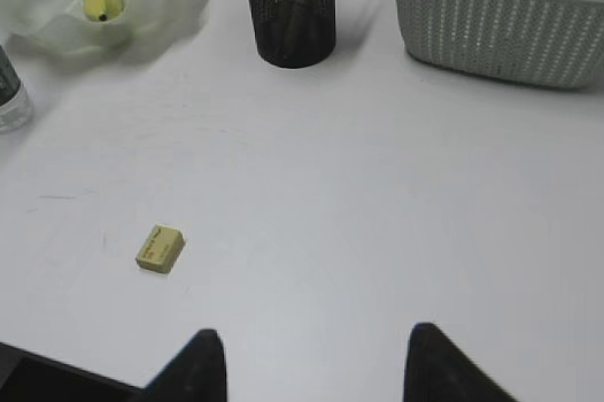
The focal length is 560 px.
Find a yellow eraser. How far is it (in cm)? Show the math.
Position in the image: (163, 246)
Edge pixels: (149, 270), (172, 229)
Size in pixels = sqrt((172 - 149)^2 + (270 - 229)^2) = 47 px
Actual size: about 3.3 cm
Distance = focal length * actual size / size in pixels = 560 * 3.3 / 47 = 39.3 cm
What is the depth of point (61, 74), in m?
0.530
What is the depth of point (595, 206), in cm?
41.0
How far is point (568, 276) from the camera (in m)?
0.377
